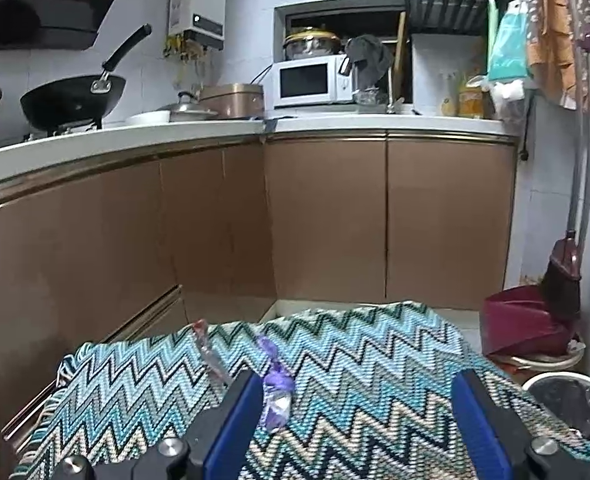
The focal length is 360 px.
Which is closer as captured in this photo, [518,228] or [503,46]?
[503,46]

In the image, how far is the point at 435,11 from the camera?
1190mm

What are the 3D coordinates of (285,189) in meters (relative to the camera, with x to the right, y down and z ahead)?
(-0.037, -0.187, 1.334)

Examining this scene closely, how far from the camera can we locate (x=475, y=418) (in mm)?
81

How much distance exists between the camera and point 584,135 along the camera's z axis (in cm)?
57.6

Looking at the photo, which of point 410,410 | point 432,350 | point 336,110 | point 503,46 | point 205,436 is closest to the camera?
point 205,436

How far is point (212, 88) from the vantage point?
1.579 meters

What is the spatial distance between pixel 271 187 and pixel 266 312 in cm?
48.0

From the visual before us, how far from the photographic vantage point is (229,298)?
43.78 inches

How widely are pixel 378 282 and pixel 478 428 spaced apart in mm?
1280

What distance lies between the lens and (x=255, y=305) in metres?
1.286

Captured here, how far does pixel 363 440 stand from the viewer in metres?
0.308

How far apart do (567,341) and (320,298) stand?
3.128 ft

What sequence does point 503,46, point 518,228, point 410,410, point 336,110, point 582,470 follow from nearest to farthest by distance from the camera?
point 582,470, point 410,410, point 503,46, point 518,228, point 336,110

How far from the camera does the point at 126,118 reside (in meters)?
1.208

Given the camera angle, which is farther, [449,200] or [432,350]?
[449,200]

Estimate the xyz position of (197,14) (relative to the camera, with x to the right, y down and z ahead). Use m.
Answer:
(-0.505, -1.067, 1.433)

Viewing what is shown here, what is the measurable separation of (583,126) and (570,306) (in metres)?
0.404

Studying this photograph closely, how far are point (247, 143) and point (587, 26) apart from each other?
1089 millimetres

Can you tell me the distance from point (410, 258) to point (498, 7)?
97.1 centimetres

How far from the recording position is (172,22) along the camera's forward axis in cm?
141.3

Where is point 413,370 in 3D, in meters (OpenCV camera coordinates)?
(0.143, 0.160, 0.406)
